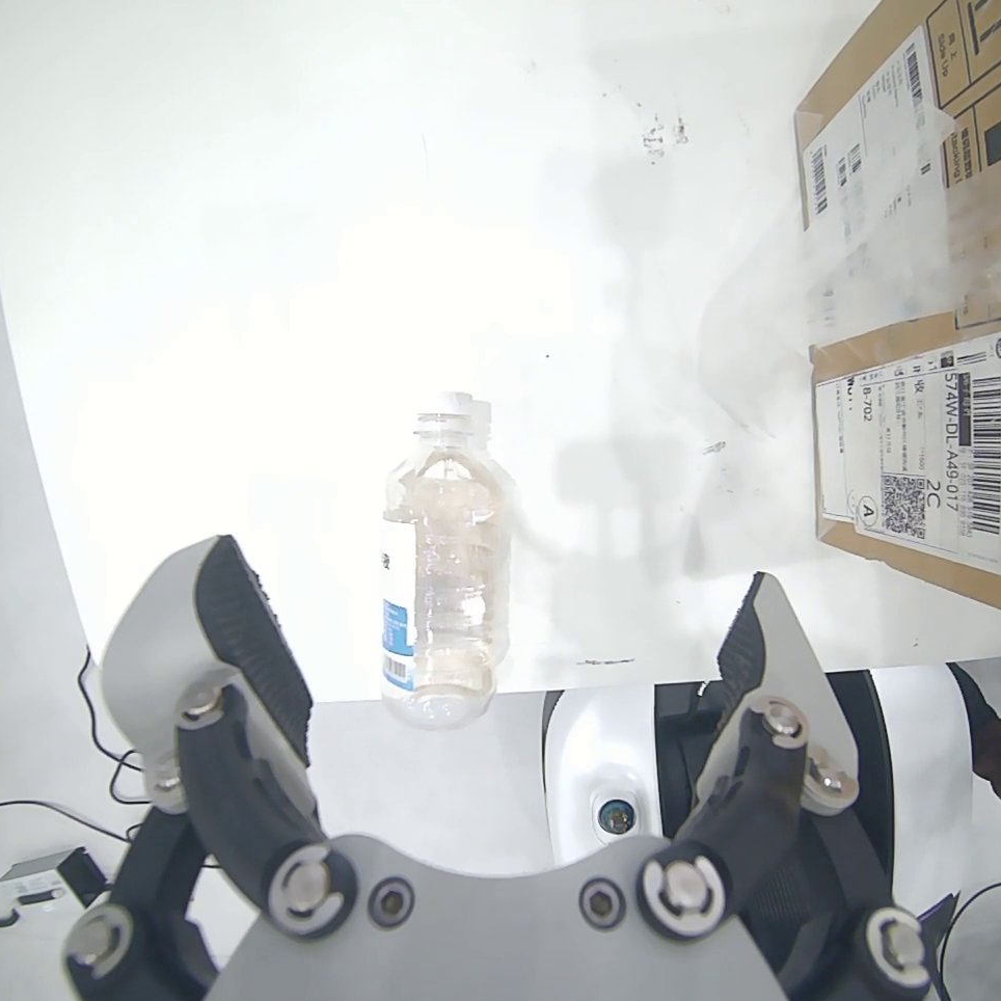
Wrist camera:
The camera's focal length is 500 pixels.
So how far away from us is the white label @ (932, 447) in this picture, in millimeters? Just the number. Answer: 194
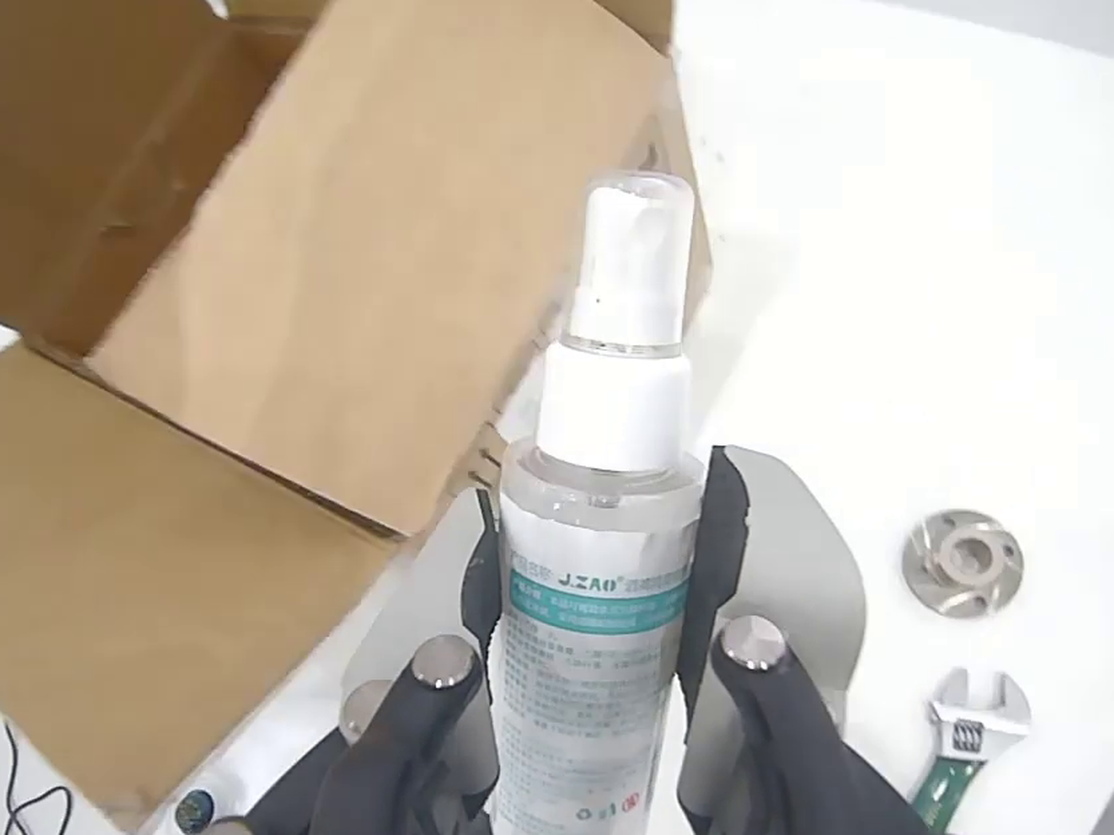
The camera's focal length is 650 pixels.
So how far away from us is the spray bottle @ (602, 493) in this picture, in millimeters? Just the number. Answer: 107
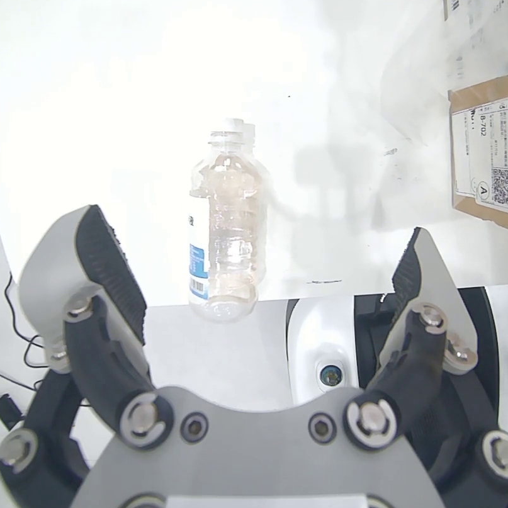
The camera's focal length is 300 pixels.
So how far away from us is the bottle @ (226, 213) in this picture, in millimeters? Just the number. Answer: 268
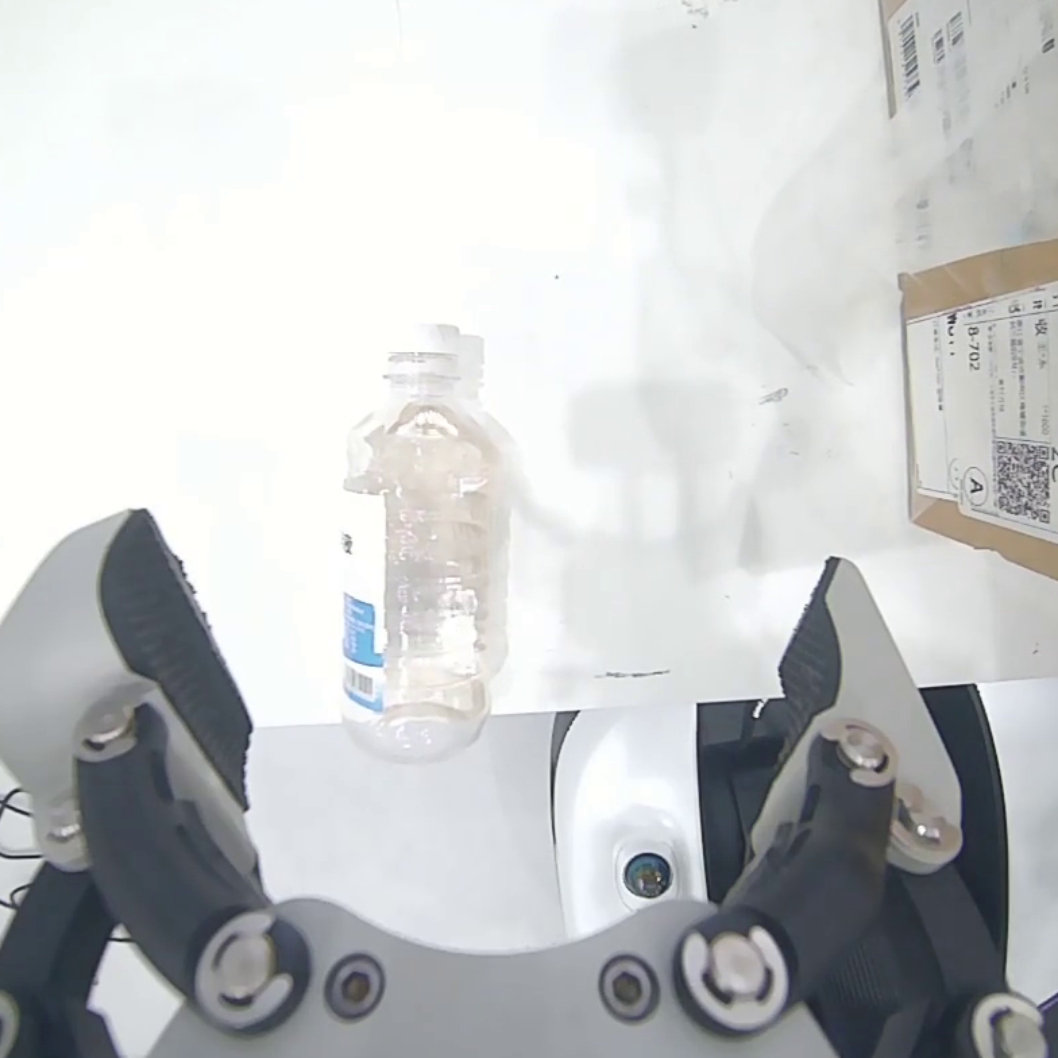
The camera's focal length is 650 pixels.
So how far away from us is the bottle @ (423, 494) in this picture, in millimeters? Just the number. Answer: 268
